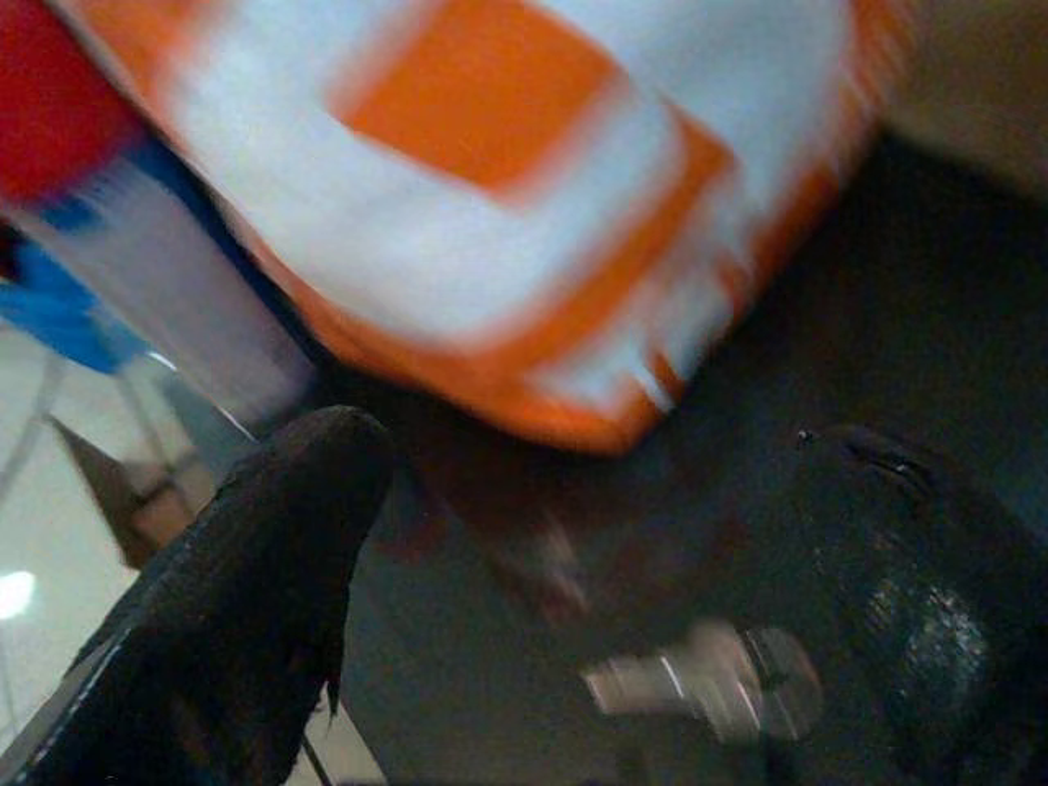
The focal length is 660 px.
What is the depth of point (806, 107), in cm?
22.8
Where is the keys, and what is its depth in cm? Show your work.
Position in the image: (703, 683)
Opposite edges: (697, 717), (710, 620)
Size in the image = √((710 - 697)² + (717 - 620)²) = 98 px
Real size ≈ 3.3 cm
Distance from the camera = focal length × real size / size in the image = 660 × 3.3 / 98 = 22.2 cm
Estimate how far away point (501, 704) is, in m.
0.249
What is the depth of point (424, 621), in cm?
27.8
